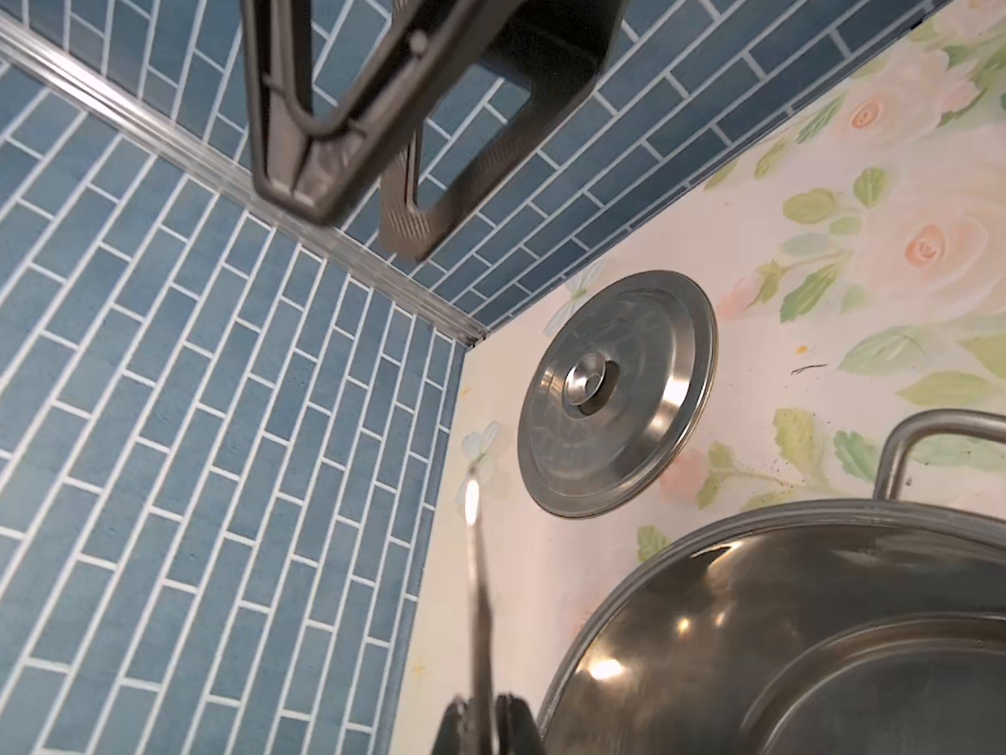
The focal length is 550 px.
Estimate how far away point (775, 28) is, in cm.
51.0
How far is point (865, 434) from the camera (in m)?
0.359
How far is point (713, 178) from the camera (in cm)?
57.8
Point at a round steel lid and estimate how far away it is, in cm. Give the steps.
Location: (621, 385)
Edge pixels: (550, 511), (682, 275)
Span in pixels = √((682 − 550)² + (511 − 275)²) = 270 px
Actual span ≈ 25.9 cm
Depth = focal length × actual span ÷ span in pixels = 550 × 25.9 ÷ 270 = 52.8 cm
